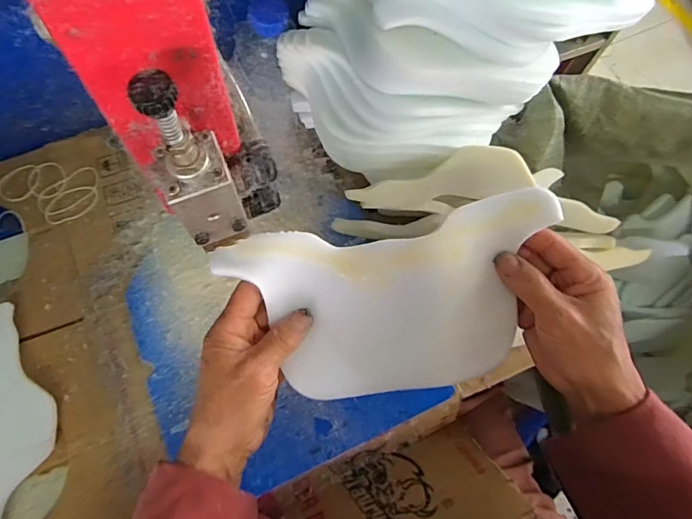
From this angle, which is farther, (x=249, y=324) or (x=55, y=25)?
(x=249, y=324)

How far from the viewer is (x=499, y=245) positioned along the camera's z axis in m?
0.361

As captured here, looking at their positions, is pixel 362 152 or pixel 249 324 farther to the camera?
pixel 362 152

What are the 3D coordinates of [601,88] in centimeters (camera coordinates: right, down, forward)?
(27.1, -18.3, 50.1)

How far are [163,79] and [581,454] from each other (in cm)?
37.9

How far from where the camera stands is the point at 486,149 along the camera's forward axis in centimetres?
46.2

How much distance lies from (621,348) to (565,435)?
0.087m

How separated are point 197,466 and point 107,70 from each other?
9.92 inches

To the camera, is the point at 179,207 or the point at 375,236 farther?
the point at 375,236

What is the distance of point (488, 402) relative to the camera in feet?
1.982

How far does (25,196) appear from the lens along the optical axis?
55.9 centimetres

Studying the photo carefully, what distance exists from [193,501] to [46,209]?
16.72 inches

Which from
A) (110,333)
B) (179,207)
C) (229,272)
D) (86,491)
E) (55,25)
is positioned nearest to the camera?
(55,25)

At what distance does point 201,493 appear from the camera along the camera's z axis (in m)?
0.304

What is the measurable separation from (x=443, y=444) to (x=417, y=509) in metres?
0.091

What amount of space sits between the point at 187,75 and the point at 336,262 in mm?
190

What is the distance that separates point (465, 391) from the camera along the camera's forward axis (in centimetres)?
51.7

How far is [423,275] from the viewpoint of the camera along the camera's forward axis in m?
0.362

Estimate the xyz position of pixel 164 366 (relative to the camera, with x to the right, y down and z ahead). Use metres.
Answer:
(-0.198, 0.116, 0.502)

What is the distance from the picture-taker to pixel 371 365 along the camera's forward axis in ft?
1.210

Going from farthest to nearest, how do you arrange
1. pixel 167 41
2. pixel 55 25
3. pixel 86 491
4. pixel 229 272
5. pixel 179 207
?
pixel 86 491
pixel 229 272
pixel 179 207
pixel 167 41
pixel 55 25

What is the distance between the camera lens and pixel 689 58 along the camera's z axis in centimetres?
160.2

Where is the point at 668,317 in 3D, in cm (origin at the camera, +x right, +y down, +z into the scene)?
(58.4, 10.4, 87.4)
